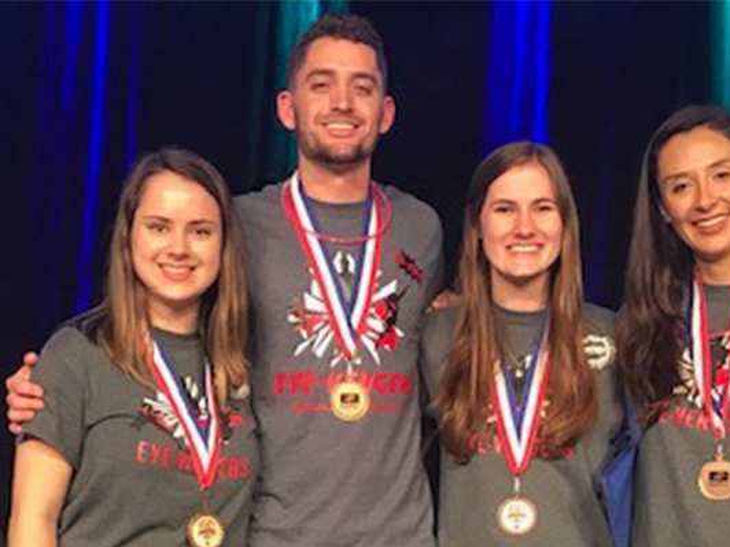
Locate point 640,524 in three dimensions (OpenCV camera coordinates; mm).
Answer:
(585, 534, 3622)

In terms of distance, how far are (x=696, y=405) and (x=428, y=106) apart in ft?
6.48

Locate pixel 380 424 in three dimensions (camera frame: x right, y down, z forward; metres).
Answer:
(0.03, 0.32, 3.64)

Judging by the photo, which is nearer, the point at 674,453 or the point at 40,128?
the point at 674,453

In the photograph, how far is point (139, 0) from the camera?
538 centimetres

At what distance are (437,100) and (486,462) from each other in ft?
6.50

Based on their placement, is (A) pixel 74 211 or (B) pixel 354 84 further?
(A) pixel 74 211

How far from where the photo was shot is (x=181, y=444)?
11.4 feet

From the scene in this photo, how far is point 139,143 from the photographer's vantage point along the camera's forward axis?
5.33 meters

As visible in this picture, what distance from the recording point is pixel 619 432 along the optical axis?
3.70 m

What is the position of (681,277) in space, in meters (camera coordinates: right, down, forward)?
(0.70, 0.01, 3.79)

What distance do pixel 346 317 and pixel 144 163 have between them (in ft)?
1.77

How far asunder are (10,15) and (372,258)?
2066 mm

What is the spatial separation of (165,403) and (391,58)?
2.13 metres

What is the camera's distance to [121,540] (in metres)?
3.43

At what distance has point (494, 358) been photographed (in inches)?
144

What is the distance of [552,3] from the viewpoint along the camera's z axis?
5375 millimetres

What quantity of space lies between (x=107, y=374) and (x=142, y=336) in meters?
0.11

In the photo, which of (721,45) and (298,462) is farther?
(721,45)

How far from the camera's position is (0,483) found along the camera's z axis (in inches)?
212

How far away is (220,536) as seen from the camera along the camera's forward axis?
3503 millimetres
